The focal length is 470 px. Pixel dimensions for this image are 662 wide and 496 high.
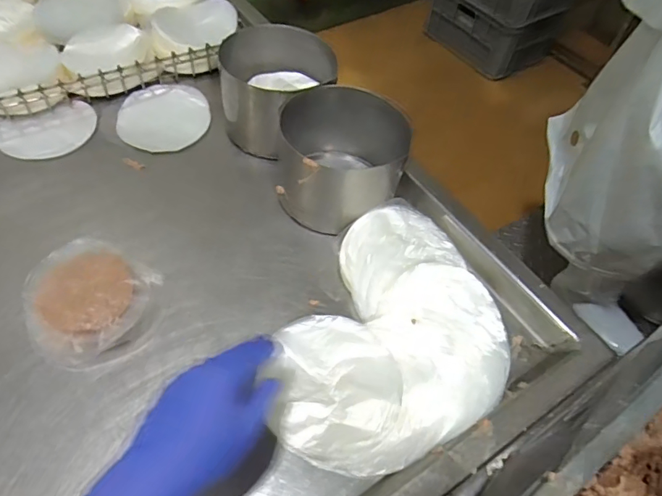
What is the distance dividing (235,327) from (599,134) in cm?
71.1

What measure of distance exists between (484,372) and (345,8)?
2.27m

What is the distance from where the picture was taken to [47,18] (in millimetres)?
715

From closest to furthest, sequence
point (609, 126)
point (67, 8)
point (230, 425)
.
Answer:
point (230, 425), point (67, 8), point (609, 126)

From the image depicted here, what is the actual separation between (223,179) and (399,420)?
0.36 meters

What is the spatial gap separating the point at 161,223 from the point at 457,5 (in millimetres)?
1966

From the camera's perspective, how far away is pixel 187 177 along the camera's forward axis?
1.984ft

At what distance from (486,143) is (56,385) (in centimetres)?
209.0

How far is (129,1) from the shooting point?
0.77 m

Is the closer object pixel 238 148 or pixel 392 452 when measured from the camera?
pixel 392 452

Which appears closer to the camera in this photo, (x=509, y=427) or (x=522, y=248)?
(x=509, y=427)

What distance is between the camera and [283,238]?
0.56m

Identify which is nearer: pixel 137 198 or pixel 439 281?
pixel 439 281

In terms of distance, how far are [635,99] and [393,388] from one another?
2.035 feet

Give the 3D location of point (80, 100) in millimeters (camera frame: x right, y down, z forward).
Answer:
(-358, -211, 670)

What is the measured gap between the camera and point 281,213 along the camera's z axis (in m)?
0.58

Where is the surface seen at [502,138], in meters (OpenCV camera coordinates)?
(0.766, -0.491, 2.145)

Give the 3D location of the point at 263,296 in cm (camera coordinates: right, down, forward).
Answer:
(-7.3, 5.2, 50.6)

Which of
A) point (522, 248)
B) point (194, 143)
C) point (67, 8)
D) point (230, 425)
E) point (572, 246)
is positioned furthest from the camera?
point (522, 248)

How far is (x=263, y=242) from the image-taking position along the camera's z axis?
21.77 inches

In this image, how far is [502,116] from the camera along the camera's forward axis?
212.5cm

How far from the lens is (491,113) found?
2.15 metres

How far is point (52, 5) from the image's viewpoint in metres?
0.73
